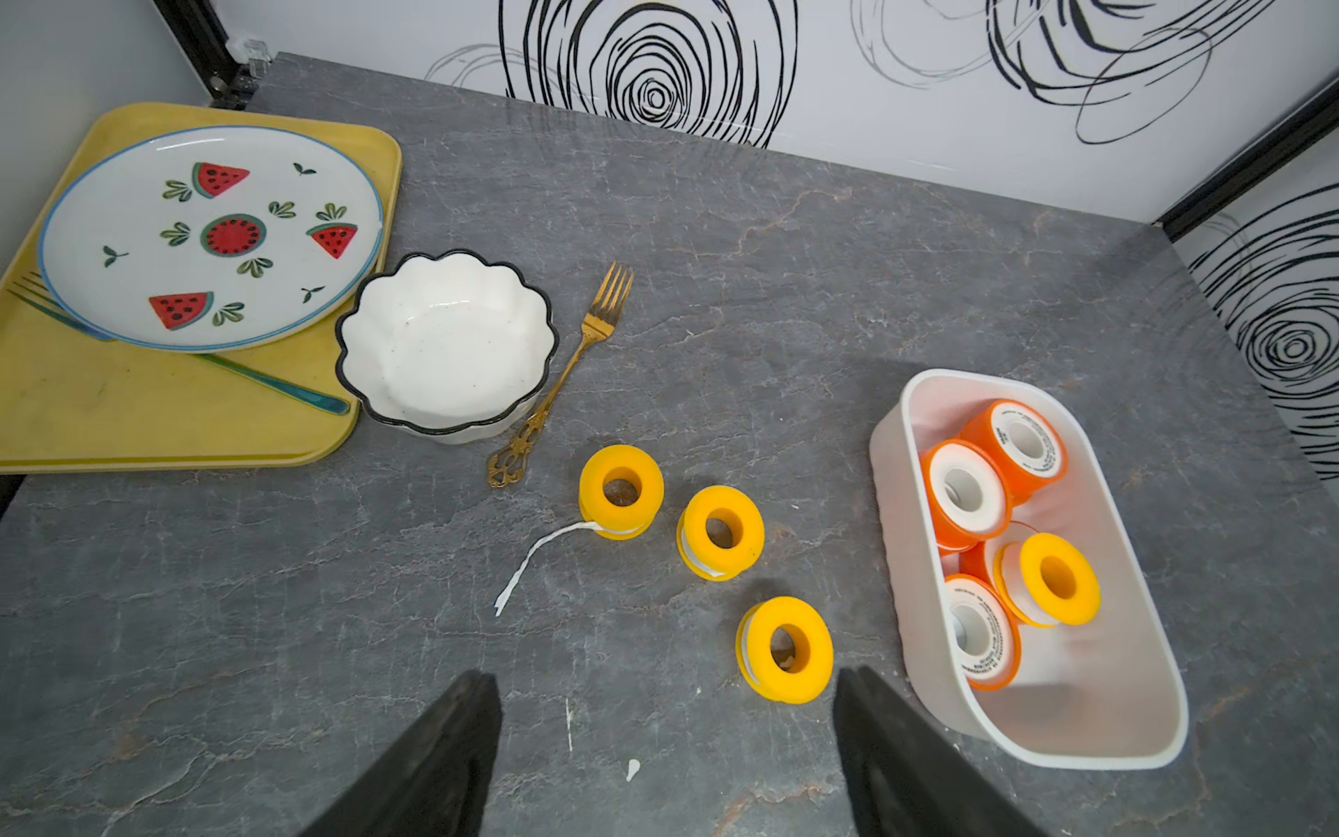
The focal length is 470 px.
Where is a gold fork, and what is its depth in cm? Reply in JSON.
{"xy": [602, 318], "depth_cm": 40.2}
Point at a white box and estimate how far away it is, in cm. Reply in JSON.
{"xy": [1090, 710], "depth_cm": 32.7}
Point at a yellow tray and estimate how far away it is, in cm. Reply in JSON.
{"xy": [109, 388], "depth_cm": 30.3}
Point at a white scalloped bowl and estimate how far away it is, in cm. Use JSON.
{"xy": [448, 338], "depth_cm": 35.8}
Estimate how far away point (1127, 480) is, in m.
0.447
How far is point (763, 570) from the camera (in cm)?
34.1
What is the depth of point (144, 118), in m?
0.385
